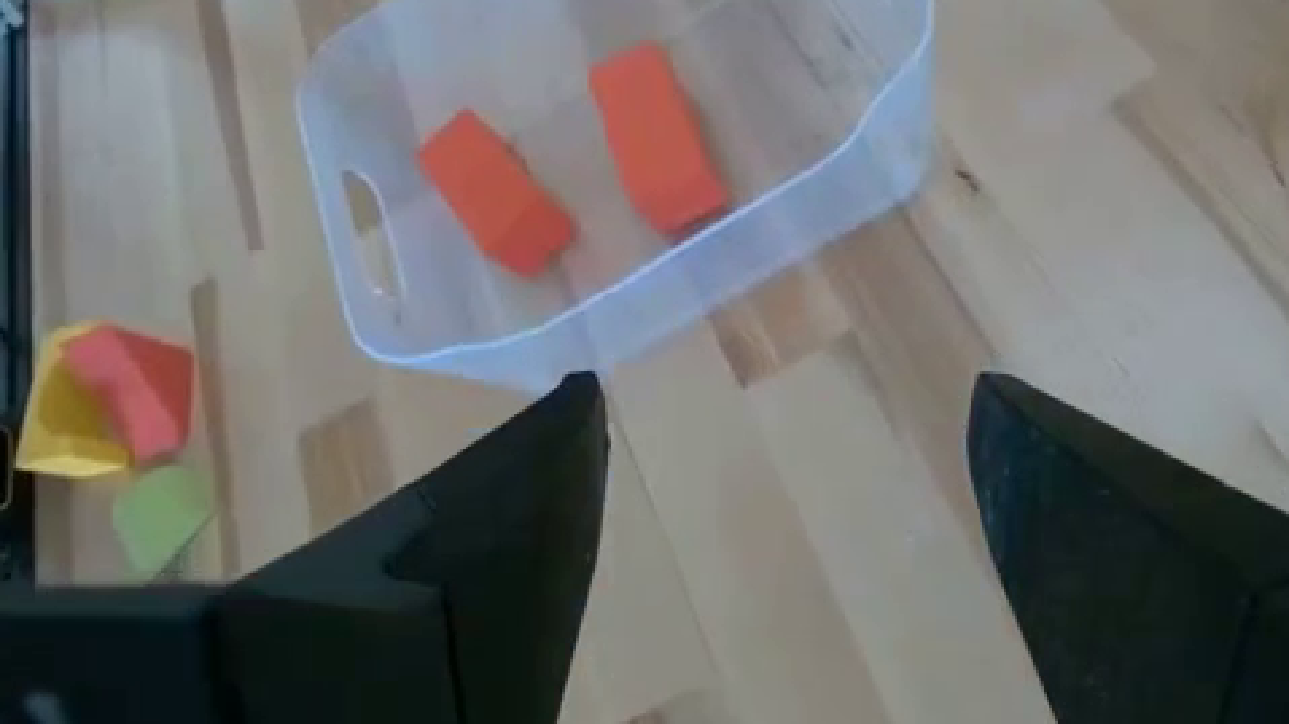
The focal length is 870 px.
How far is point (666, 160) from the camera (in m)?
0.31
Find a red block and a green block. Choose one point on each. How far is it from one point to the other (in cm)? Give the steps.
Red block: at (127, 367), depth ≈ 36.6 cm
Green block: at (165, 507), depth ≈ 35.1 cm
Gap across the image ≈ 6.1 cm
Depth gap = 36.6 - 35.1 = 1.5 cm
Straight-line distance = sqrt(gap across the image^2 + depth gap^2) = sqrt(6.1^2 + 1.5^2) = 6.3 cm
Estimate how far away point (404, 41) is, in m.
0.33
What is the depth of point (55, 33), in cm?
53.4
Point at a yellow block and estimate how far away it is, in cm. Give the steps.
Position in the image: (68, 448)
Edge pixels: (45, 339), (76, 478)
Span in the image = sqrt((76 - 45)^2 + (478 - 339)^2) = 142 px
Real span ≈ 6.5 cm
Distance = focal length * real span / span in the image = 870 * 6.5 / 142 = 39.8 cm
